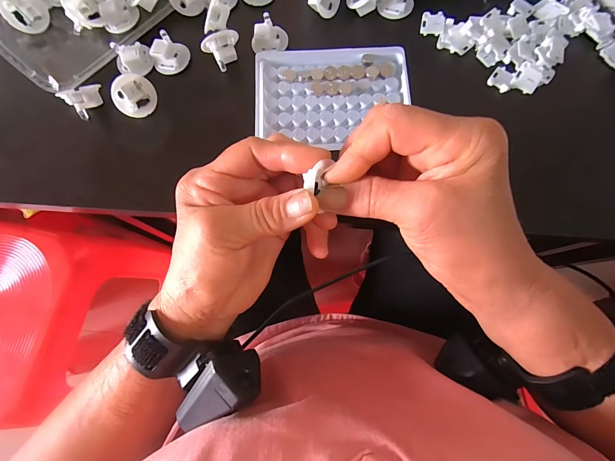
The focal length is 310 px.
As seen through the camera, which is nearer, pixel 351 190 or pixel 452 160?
pixel 452 160

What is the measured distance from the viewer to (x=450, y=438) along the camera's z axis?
0.558 ft

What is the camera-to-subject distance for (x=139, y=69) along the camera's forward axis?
0.910ft

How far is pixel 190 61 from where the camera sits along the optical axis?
0.934ft

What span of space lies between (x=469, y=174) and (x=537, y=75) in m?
0.195

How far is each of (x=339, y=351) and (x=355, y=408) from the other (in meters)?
0.081

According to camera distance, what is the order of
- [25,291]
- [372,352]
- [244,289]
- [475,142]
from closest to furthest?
[475,142], [244,289], [372,352], [25,291]

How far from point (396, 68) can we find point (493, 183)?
0.175 metres

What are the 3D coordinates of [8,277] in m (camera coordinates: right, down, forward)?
(-0.495, 0.077, 0.515)

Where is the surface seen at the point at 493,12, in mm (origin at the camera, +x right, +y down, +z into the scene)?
(165, -193, 275)

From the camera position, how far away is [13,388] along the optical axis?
48.7cm

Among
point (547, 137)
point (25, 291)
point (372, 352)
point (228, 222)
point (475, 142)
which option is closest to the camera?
point (475, 142)

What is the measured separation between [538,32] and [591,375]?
28.1cm

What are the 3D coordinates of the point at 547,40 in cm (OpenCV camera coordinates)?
(20.8, -16.5, 27.0)

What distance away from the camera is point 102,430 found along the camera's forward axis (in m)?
0.208

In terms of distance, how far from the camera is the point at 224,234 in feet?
0.567

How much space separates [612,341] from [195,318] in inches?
9.81

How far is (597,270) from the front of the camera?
48.40 inches

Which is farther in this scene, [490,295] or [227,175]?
[227,175]

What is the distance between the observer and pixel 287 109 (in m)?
0.266

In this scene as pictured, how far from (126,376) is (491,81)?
1.199 ft

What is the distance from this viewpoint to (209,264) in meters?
0.176

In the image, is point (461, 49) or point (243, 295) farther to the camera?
point (461, 49)
